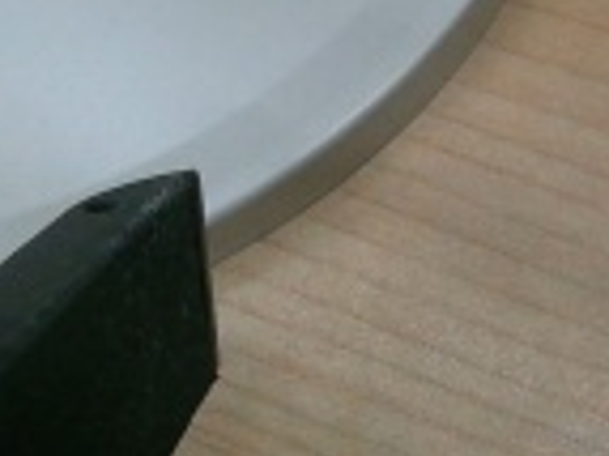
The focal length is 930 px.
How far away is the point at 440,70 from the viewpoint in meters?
0.130

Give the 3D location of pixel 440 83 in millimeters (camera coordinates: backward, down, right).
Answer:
(-132, -21, 20)

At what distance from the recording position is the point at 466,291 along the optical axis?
0.401 ft

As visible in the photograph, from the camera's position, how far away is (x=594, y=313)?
118 mm

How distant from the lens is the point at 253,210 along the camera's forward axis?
0.413 feet

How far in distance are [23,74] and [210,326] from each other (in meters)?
0.061

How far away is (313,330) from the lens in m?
0.125

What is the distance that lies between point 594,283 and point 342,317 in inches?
1.31

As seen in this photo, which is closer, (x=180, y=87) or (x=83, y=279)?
(x=83, y=279)

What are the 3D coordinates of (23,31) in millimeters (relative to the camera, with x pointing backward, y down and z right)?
(-140, -28, -38)

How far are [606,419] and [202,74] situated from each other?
7.1 cm

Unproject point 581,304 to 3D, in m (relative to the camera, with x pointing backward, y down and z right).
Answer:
(-0.118, 0.010, 0.036)

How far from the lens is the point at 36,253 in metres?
0.079

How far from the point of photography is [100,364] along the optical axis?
0.076m

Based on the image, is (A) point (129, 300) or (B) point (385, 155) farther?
(B) point (385, 155)

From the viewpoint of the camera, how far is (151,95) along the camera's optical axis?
0.132 meters

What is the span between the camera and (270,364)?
124 mm

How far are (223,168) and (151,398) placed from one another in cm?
4.8

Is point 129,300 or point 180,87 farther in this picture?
point 180,87
